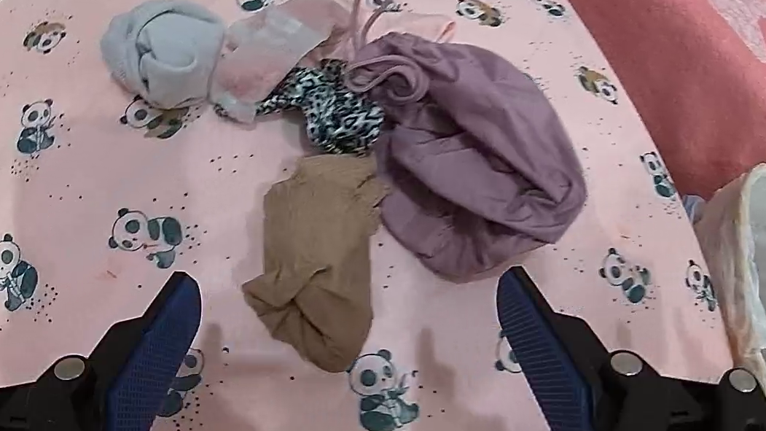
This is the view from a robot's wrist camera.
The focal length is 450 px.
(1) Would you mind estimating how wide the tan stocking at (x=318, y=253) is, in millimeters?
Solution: 44 millimeters
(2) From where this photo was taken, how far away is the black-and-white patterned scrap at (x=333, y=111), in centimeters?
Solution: 20 centimeters
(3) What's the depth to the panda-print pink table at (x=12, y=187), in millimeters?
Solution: 181 millimeters
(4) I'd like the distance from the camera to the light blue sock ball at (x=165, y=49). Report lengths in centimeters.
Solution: 19 centimeters
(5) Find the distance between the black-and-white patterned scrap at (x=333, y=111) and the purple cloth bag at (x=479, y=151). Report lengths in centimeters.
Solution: 7 centimeters
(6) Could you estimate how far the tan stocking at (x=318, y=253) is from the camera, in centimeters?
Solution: 17 centimeters
